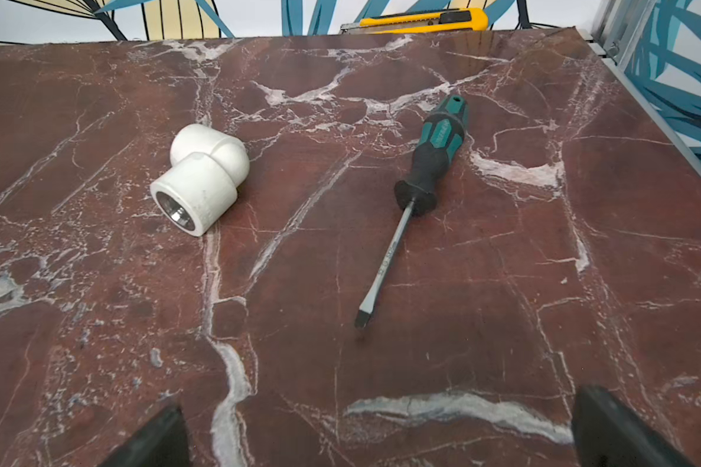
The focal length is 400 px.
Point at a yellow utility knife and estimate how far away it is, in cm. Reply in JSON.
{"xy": [457, 19], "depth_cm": 42.2}
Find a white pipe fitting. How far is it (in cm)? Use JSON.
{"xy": [193, 191], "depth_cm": 22.1}
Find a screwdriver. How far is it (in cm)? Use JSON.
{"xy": [441, 139], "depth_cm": 26.0}
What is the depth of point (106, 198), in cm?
25.8
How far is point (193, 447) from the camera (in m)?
0.17
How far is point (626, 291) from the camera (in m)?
0.22
